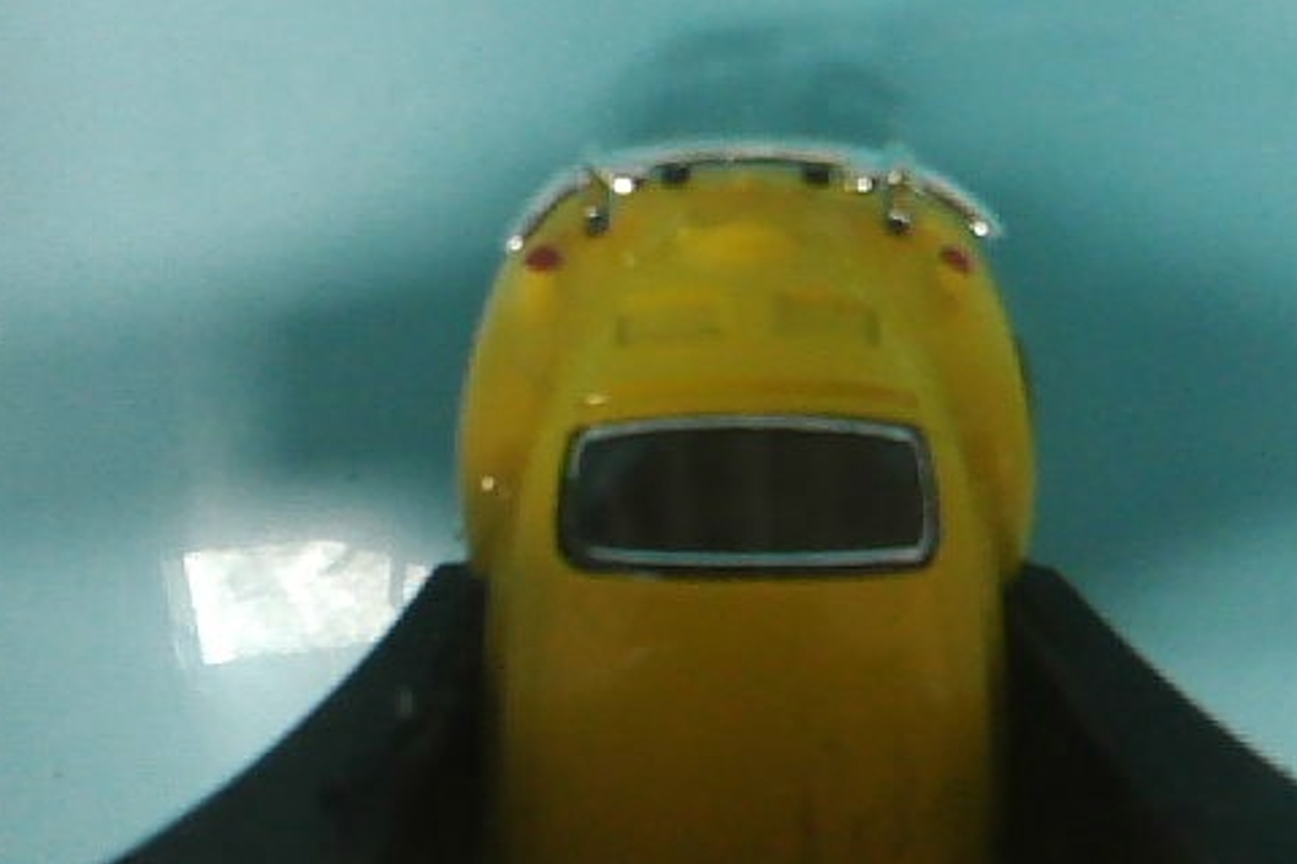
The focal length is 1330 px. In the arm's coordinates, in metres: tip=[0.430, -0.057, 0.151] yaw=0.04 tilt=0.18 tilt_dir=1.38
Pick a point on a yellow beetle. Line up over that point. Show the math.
Yellow beetle: at (743, 656)
Going straight down, the gripper lands at: (739, 734)
Offset right in the image ~ -0.002 m
Offset up in the image ~ 0.017 m
Image right, in the arm's axes = (cos(yaw), sin(yaw)) = (cos(0.04), sin(0.04)) = (0.999, 0.040)
Image up, in the arm's axes = (-sin(yaw), cos(yaw)) = (-0.040, 0.999)
Move = offset right * image right + offset up * image up = -0.002 * (0.999, 0.040) + 0.017 * (-0.040, 0.999) = (-0.003, 0.017) m
Goal = tip + move = (0.430, -0.057) + (-0.003, 0.017) = (0.427, -0.040) m
Distance to move = sqrt((-0.003)**2 + 0.017**2) = 0.017 m
Lined up before the move (within 0.02 m)? 0.017 < 0.02, so yes
